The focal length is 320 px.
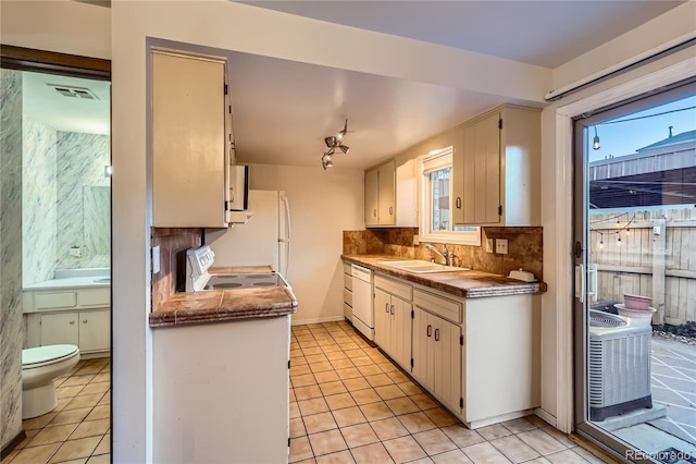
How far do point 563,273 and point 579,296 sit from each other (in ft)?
0.54

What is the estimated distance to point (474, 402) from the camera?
6.76 ft

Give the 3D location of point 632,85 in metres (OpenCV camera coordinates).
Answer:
(1.52, -0.78, 1.71)

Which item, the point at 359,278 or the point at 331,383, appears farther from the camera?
the point at 359,278

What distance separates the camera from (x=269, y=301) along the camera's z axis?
1.63 meters

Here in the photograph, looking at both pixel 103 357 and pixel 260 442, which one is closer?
pixel 260 442

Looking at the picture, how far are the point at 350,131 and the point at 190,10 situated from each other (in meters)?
1.54

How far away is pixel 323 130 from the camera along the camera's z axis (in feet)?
9.05

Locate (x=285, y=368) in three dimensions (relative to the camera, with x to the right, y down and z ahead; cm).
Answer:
(-32, 69, 161)

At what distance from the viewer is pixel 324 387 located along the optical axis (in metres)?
2.62

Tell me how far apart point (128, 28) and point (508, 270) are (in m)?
2.71

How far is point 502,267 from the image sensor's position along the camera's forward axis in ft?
8.30

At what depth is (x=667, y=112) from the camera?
5.46 ft

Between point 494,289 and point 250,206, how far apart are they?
8.79ft

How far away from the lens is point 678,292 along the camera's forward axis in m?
1.66

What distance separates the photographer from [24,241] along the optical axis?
238cm

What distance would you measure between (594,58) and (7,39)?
297cm

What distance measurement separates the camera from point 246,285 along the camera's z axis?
8.38 ft

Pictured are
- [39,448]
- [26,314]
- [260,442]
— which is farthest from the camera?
[26,314]

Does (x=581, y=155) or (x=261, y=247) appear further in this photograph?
(x=261, y=247)

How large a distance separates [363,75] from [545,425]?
250cm

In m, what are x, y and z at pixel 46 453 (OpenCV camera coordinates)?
(-1.73, 1.27, 1.83)

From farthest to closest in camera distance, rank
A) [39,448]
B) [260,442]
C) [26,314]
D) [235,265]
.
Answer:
1. [235,265]
2. [26,314]
3. [39,448]
4. [260,442]
